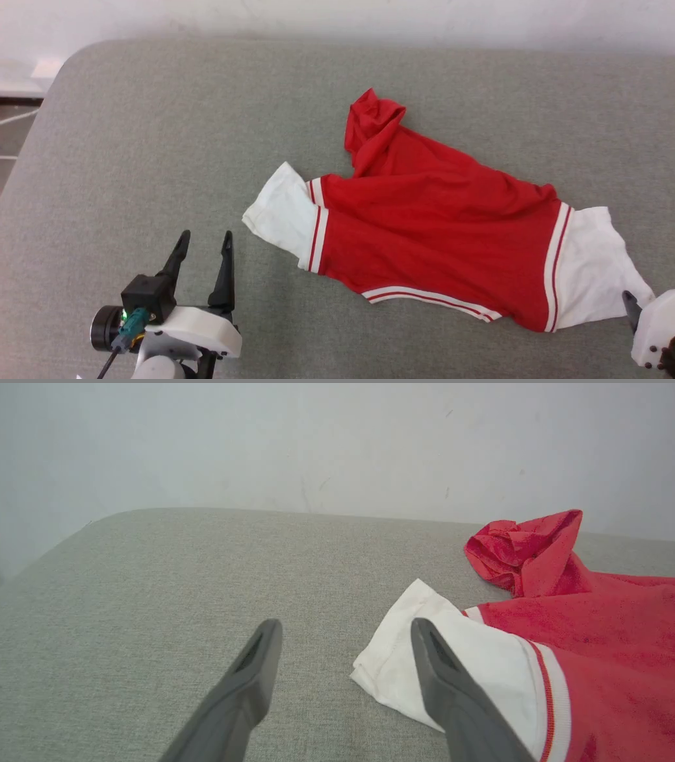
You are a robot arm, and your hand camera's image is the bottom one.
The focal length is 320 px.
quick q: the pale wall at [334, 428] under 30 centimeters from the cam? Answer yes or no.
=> No
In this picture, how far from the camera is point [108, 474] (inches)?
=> Approximately 25.1 inches
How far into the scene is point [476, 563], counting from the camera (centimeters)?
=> Approximately 33.5 centimeters
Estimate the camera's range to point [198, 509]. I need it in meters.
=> Approximately 0.473 meters
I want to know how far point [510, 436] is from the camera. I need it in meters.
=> Approximately 0.546 meters
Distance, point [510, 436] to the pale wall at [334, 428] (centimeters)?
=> Approximately 30.2 centimeters
